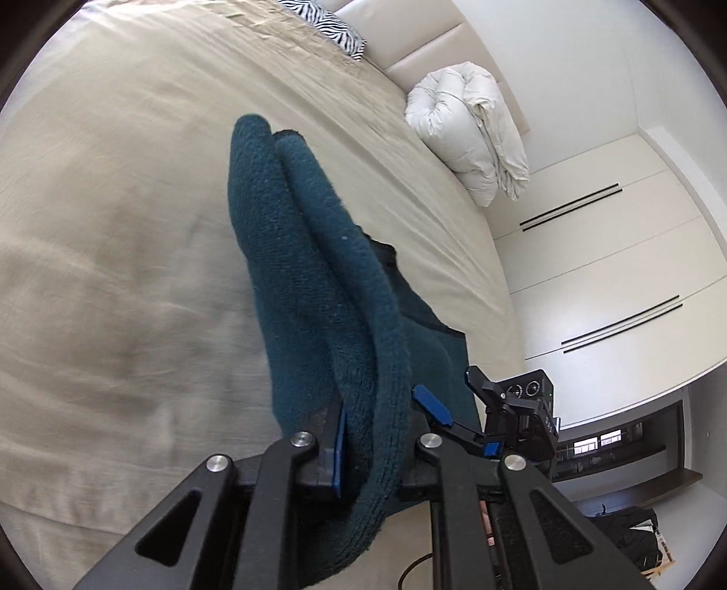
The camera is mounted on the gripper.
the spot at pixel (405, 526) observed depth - 0.247 metres
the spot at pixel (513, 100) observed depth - 1.173 metres
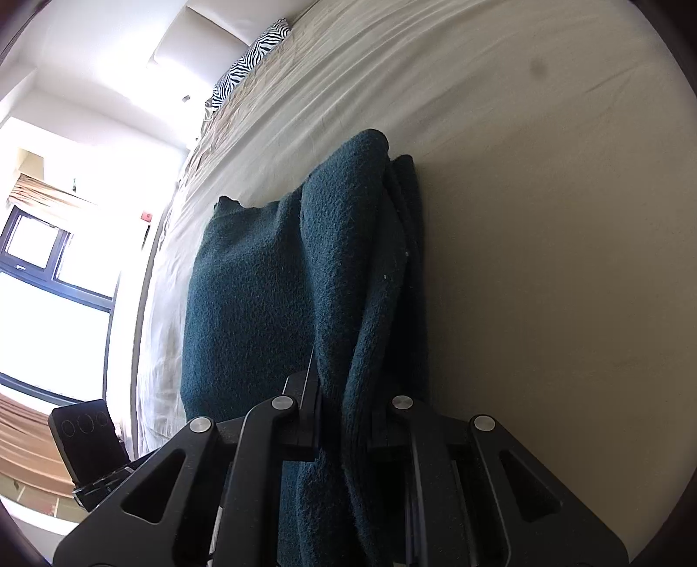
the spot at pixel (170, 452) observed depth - 0.050 metres
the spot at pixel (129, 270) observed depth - 1.950 metres
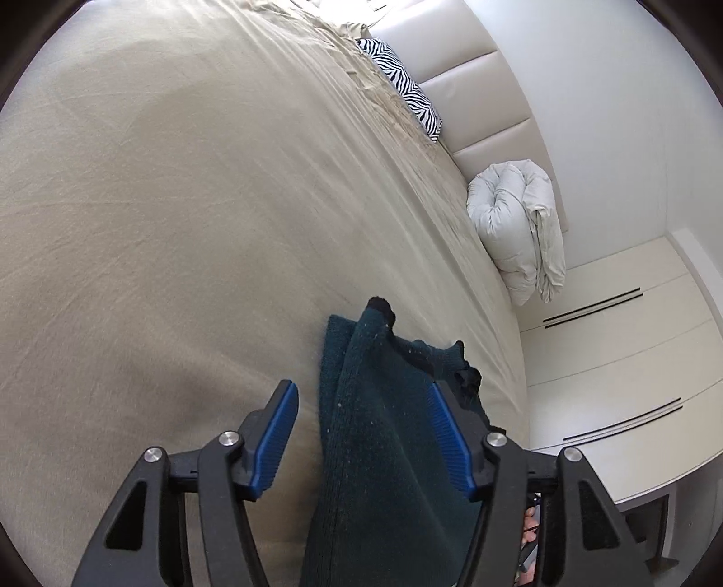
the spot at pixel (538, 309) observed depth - 1.825 metres
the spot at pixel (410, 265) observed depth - 0.335 metres
